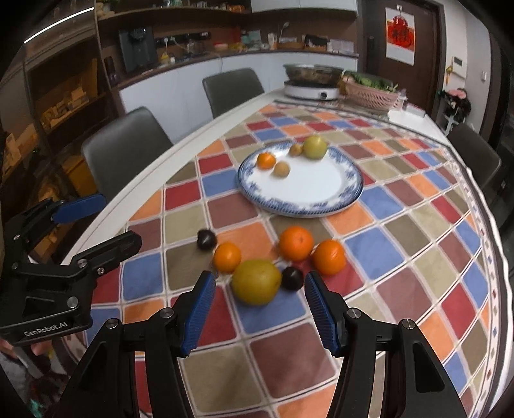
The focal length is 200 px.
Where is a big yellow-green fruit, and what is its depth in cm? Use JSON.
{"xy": [256, 279], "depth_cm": 17.6}
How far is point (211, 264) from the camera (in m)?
0.237
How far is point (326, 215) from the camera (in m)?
0.255
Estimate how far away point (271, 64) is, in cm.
151.4
